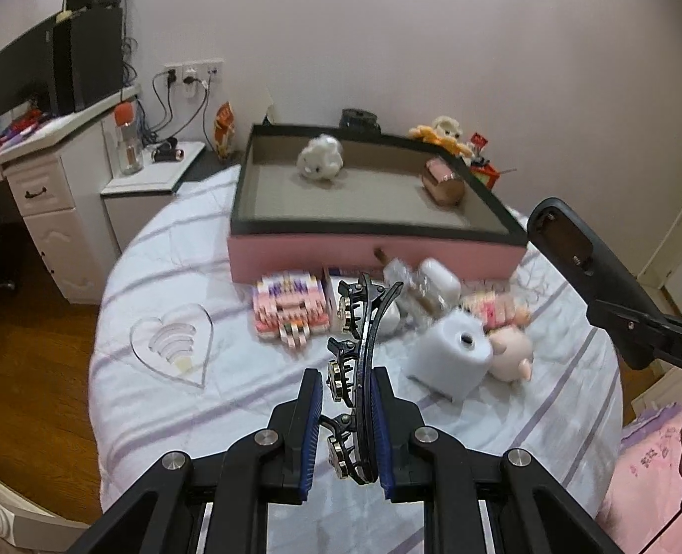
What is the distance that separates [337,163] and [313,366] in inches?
10.09

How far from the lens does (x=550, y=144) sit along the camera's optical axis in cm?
116.4

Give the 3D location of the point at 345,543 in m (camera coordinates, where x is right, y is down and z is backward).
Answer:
(0.002, 0.141, -0.118)

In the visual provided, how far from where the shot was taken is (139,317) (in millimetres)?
196

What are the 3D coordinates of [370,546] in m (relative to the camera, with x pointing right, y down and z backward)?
(0.016, 0.144, -0.118)

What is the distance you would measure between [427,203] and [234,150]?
1.011 metres

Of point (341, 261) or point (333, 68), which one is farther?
point (333, 68)

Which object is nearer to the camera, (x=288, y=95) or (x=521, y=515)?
(x=521, y=515)

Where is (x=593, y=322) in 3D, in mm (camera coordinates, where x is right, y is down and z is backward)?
(184, 29, -166)

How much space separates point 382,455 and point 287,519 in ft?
0.341

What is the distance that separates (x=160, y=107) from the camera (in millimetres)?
943

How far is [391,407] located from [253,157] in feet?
1.259

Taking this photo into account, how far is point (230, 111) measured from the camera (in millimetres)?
998

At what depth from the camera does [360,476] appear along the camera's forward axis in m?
0.095

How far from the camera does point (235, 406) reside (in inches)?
6.58

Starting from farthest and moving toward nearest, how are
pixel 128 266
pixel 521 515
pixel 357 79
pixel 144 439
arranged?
pixel 357 79
pixel 128 266
pixel 144 439
pixel 521 515

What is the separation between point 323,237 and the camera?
0.745ft

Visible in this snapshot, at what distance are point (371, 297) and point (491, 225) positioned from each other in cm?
25.9

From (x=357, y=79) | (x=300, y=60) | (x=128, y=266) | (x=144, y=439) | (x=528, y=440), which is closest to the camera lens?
(x=144, y=439)

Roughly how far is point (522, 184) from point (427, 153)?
1.242 m

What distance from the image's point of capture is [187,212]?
0.966ft

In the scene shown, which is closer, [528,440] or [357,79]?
[528,440]

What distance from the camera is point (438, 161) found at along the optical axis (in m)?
0.392
